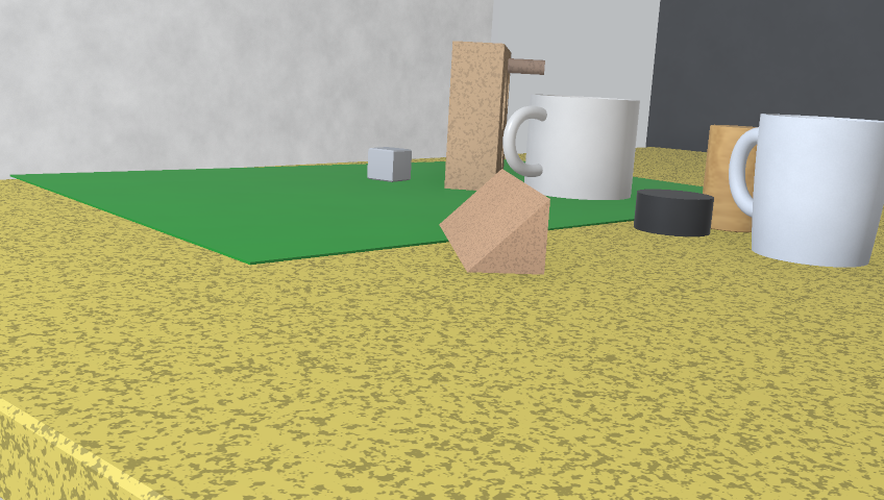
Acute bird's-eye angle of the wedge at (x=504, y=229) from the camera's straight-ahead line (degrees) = 7
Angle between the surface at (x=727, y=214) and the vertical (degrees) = 0
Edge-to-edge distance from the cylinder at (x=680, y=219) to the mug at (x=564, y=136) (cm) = 10.0
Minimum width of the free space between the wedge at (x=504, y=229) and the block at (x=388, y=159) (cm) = 20.2
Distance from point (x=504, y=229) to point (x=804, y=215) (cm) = 17.3
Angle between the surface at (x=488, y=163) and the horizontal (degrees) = 90
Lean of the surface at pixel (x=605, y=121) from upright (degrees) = 0
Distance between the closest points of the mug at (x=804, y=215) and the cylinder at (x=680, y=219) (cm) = 1.1
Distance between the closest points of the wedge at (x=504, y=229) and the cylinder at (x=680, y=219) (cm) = 9.5
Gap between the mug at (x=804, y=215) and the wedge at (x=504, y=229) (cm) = 13.7
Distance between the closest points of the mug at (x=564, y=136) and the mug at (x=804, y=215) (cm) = 13.6
